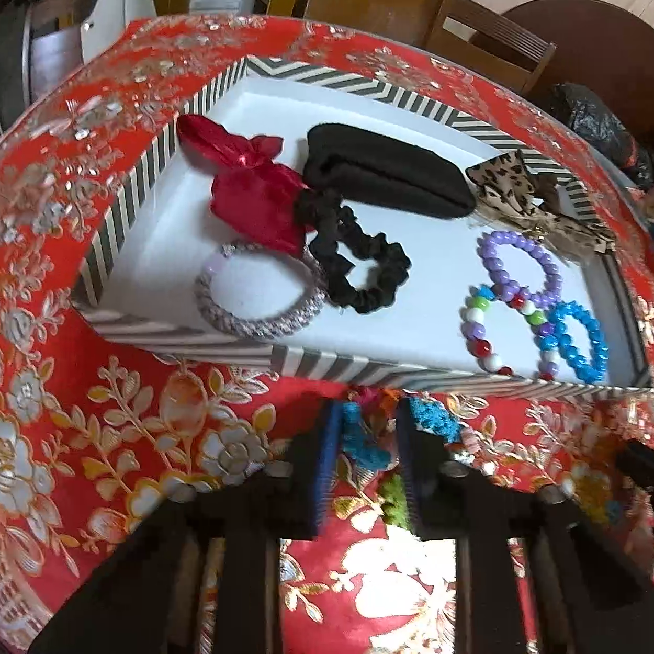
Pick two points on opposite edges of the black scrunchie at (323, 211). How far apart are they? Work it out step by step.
True size ≈ 5.9 cm
Edges: (332, 191), (381, 306)
Apparent size = √((381 − 332)² + (306 − 191)²) = 125 px
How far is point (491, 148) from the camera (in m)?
0.247
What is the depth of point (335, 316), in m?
0.145
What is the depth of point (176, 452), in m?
0.101
